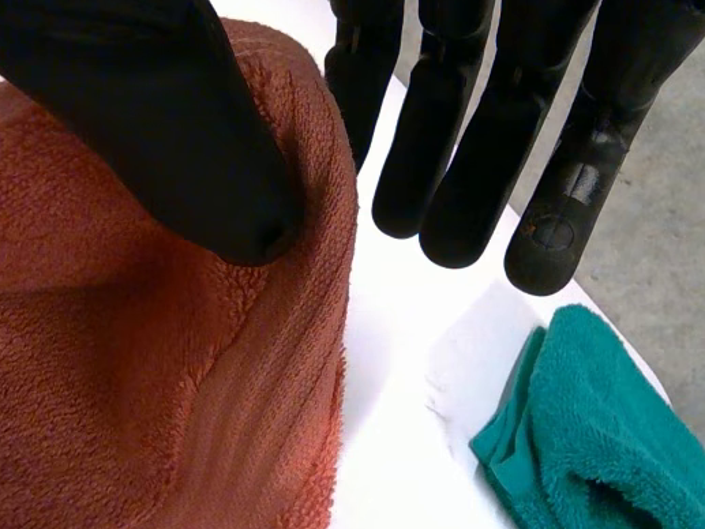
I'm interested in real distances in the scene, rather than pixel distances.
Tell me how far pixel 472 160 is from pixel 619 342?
0.313m

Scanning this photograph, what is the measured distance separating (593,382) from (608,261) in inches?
12.85

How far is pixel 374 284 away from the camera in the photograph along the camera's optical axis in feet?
1.038

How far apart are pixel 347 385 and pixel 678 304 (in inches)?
18.93

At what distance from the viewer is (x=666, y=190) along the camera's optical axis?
541 mm

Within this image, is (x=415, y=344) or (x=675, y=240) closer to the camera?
(x=415, y=344)

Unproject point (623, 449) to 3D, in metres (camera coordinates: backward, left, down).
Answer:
(-0.226, -0.118, 0.081)

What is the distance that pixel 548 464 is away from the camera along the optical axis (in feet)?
0.779

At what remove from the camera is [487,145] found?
13.0 cm

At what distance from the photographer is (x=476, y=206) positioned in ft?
0.428

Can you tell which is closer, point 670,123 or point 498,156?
point 498,156

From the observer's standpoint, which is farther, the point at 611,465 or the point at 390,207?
the point at 611,465

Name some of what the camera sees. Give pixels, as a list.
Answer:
- towel (108, 405)

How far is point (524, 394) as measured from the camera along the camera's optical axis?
1.020 feet

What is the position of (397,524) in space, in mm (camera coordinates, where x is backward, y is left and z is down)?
(-218, -19, 107)

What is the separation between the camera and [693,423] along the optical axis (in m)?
0.600

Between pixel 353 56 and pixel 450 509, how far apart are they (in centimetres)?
20.0

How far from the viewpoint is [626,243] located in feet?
1.881
